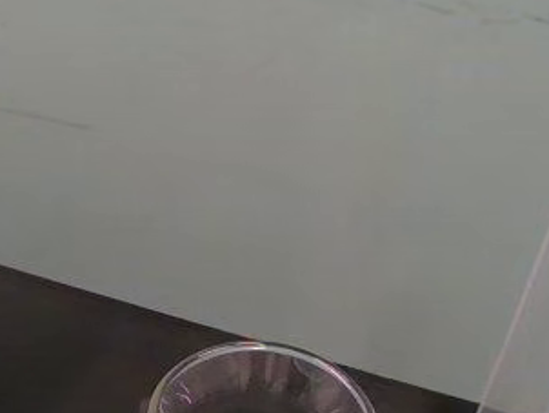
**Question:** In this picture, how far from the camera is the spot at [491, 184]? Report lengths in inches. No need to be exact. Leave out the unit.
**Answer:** 26

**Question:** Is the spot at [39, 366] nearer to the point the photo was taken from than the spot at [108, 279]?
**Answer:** Yes

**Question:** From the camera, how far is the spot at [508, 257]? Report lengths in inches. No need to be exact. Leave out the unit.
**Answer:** 27

